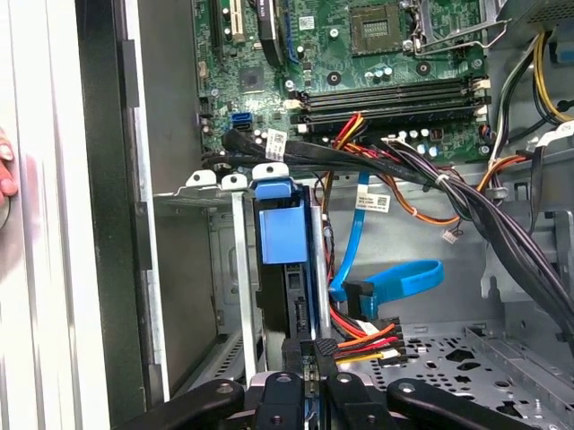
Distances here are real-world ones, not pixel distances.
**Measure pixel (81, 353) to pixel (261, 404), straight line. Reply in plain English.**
13in

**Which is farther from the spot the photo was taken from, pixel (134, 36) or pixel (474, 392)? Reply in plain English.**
Pixel (474, 392) is the farther one.

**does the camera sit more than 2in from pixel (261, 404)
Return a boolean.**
True

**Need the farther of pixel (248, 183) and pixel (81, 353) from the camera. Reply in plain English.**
Probably pixel (81, 353).

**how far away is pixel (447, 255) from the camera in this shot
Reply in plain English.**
Its depth is about 12in.

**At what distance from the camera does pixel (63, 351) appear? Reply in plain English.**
I'd estimate 14in.

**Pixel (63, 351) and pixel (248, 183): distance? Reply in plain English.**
About 12in apart.

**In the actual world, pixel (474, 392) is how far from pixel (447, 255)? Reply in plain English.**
Roughly 5in in a straight line.

